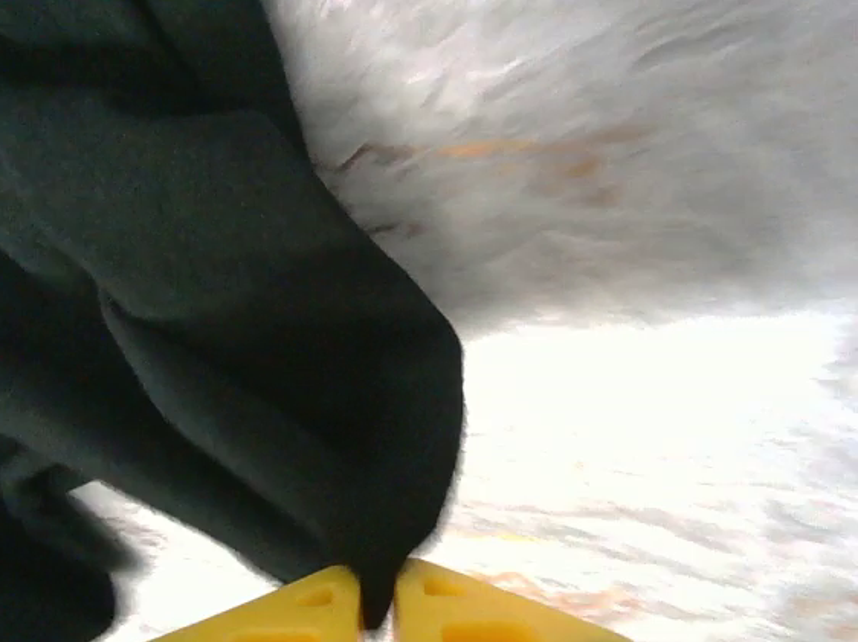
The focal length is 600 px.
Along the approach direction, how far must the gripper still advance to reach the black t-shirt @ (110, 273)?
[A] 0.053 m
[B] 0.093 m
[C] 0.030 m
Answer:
A
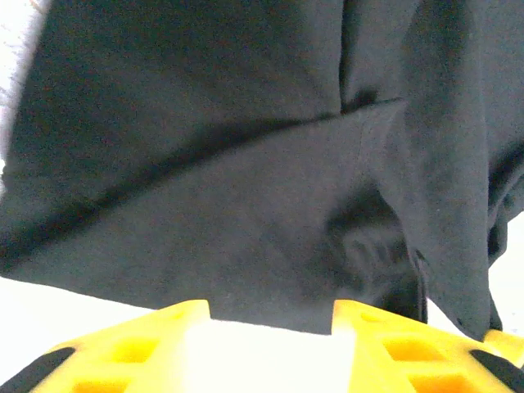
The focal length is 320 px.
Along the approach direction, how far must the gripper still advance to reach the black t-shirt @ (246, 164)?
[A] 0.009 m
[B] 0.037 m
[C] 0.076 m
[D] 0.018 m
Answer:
C
